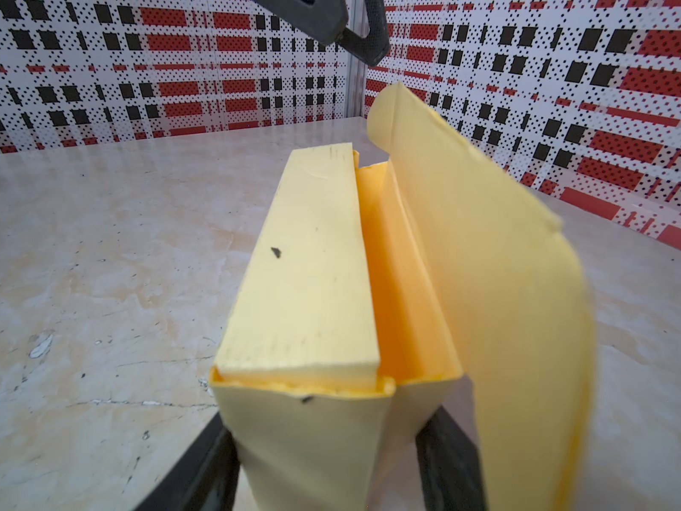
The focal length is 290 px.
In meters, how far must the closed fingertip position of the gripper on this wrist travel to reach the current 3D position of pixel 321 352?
0.042

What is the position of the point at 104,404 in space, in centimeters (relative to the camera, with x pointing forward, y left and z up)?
(15.2, 13.0, -7.7)

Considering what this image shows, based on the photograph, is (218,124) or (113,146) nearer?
(113,146)

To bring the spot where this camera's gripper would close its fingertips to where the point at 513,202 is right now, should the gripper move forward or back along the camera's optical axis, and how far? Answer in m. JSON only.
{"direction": "back", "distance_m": 0.040}

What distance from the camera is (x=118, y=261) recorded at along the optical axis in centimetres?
24.1

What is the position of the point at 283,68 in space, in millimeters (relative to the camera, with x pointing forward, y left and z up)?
(612, 126, 383)

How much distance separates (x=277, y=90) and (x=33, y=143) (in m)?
0.448

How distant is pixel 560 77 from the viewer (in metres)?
0.410

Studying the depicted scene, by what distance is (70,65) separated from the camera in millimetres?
428

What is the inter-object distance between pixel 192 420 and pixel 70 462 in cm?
5.4

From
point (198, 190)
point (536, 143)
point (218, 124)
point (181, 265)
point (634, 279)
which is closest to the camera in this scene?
point (181, 265)

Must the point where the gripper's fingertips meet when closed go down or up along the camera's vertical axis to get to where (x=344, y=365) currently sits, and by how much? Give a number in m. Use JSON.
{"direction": "up", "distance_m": 0.026}

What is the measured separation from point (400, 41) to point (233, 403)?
71.1 centimetres

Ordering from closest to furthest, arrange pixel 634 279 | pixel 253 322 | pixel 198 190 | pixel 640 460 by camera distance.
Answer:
pixel 253 322 < pixel 640 460 < pixel 634 279 < pixel 198 190

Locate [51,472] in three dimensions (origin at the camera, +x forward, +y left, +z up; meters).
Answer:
(0.129, 0.135, -0.094)

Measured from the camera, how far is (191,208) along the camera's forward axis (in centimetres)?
31.6

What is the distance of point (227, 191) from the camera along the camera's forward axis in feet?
1.161

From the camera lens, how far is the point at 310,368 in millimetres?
62

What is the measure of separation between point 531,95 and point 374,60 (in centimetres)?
39.2

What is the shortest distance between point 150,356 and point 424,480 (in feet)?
0.558

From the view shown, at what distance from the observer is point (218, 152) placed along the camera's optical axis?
45.5 cm

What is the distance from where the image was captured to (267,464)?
79 mm

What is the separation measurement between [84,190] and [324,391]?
0.420m

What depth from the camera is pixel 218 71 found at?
0.546m

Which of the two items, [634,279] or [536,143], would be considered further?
[536,143]

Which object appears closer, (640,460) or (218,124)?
(640,460)

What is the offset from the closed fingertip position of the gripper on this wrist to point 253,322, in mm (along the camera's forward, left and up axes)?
(-23, 16, 32)
